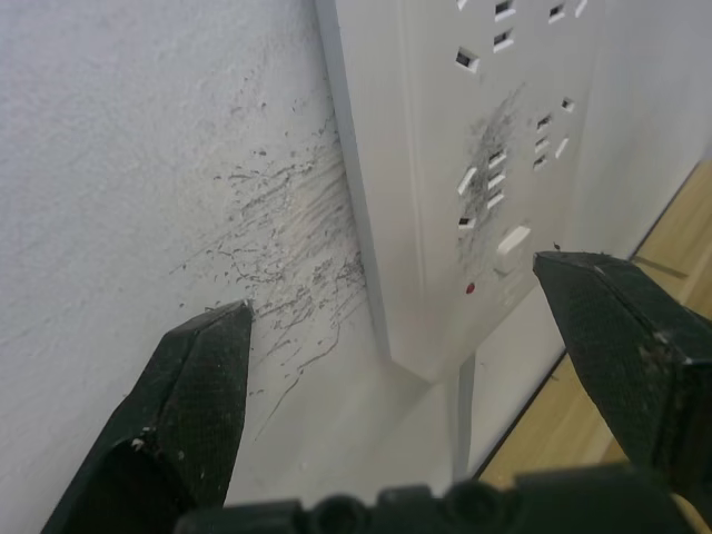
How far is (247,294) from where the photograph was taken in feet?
0.37

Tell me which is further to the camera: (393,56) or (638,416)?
(393,56)

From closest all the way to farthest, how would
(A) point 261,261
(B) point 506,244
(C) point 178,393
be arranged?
1. (C) point 178,393
2. (A) point 261,261
3. (B) point 506,244

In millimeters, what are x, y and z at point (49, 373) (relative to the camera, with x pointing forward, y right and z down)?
(87, -62, 22)

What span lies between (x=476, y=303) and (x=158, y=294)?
0.331ft

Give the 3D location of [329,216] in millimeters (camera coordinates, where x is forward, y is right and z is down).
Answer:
(120, -7, -13)

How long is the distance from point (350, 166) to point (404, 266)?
3.2 cm

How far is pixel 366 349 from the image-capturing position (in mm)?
153

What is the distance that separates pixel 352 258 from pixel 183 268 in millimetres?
49

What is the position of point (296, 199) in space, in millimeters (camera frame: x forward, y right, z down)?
(112, -16, -16)

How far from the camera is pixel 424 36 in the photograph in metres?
0.09

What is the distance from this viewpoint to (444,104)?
0.10 meters

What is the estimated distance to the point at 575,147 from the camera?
155 millimetres

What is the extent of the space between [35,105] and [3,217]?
0.065 ft

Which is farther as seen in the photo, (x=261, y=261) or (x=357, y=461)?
(x=357, y=461)

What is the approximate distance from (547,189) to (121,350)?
13.9cm

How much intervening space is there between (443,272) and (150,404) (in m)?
0.09

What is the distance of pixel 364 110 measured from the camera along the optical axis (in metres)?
0.10

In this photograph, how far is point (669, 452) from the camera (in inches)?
2.52

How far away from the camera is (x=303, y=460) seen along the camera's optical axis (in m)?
0.15

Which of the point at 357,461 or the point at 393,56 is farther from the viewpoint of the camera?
the point at 357,461

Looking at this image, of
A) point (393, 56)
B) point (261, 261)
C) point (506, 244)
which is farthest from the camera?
point (506, 244)

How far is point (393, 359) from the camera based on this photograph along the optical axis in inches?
6.22
